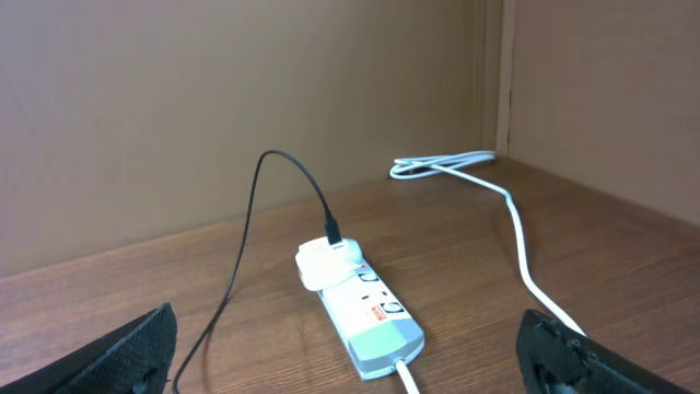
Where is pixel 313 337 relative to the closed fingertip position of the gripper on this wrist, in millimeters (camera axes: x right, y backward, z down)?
(-32, -252, 104)

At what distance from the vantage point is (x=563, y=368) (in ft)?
0.247

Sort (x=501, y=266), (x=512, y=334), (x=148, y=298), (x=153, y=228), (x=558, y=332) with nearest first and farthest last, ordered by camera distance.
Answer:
1. (x=558, y=332)
2. (x=512, y=334)
3. (x=501, y=266)
4. (x=148, y=298)
5. (x=153, y=228)

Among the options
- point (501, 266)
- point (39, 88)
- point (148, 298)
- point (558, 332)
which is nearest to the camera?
point (558, 332)

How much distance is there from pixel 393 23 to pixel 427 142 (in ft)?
0.737

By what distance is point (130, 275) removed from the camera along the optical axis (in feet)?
1.625

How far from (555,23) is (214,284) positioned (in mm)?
628

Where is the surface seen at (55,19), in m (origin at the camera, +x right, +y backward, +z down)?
(-0.371, -0.448, -0.225)

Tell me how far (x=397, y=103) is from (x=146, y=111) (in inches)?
16.10

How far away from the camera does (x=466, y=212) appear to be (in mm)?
527

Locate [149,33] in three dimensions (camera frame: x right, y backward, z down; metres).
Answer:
(-0.272, -0.486, -0.224)

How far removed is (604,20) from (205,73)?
1.843 ft

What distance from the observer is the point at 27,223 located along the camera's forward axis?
525mm

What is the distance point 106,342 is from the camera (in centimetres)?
7.1

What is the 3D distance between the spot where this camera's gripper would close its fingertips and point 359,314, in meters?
0.249

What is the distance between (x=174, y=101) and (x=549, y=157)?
62.2 centimetres

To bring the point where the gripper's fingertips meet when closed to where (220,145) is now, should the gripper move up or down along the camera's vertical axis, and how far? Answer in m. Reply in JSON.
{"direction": "up", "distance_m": 0.117}

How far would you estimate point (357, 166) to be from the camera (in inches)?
26.11

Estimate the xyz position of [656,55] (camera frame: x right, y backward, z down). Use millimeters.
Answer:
(369, -418, -167)

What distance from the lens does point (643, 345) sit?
28.9 cm

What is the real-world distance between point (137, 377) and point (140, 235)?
584 millimetres

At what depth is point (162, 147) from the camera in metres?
0.546

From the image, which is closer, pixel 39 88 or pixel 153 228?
pixel 39 88

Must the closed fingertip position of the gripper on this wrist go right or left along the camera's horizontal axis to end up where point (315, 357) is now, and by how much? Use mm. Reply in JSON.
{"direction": "left", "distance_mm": 28}

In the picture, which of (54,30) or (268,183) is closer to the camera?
(54,30)

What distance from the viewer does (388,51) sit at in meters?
0.602

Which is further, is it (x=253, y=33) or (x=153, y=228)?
(x=153, y=228)
